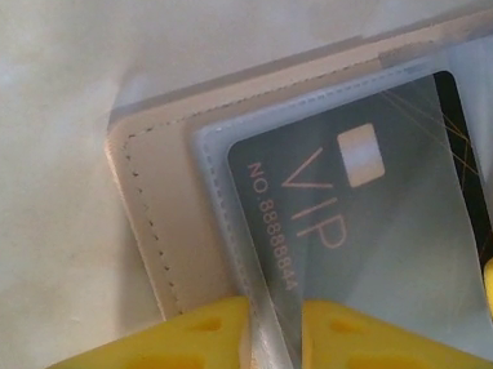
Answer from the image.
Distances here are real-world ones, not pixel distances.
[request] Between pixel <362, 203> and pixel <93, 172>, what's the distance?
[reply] 0.052 meters
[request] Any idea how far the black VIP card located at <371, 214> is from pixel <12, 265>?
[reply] 0.067 meters
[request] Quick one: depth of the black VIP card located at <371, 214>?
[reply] 0.104 meters
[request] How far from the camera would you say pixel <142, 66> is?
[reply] 0.089 meters
